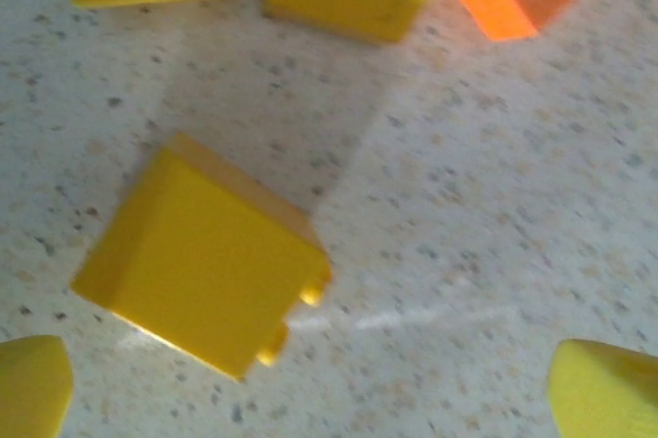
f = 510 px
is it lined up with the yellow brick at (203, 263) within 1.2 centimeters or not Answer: No.
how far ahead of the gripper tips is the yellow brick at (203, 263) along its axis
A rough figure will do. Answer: 1 centimeter.
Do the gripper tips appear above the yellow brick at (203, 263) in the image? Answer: No.
